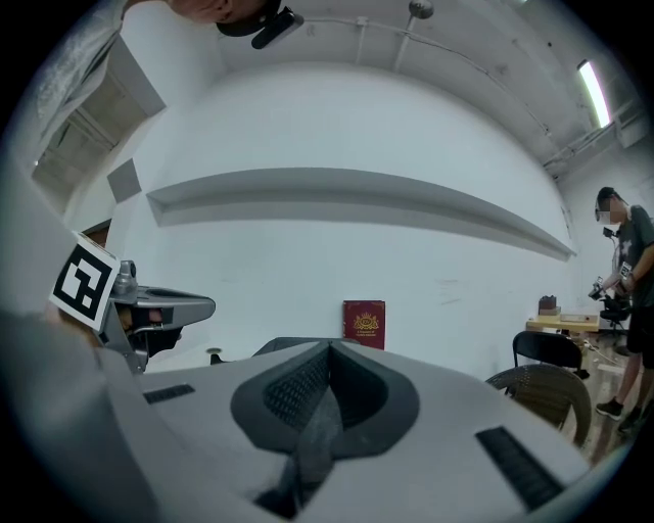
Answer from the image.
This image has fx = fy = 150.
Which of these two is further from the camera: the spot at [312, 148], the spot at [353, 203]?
spot at [353, 203]
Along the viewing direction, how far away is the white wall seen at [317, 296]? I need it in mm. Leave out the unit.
629
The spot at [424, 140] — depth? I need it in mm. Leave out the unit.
621
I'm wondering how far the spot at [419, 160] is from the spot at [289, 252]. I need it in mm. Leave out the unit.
744
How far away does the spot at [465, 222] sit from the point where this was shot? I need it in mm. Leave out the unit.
731
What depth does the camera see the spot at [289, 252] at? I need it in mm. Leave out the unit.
651
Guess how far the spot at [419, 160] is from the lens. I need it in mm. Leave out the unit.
587
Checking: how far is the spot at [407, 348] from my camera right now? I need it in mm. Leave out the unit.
610
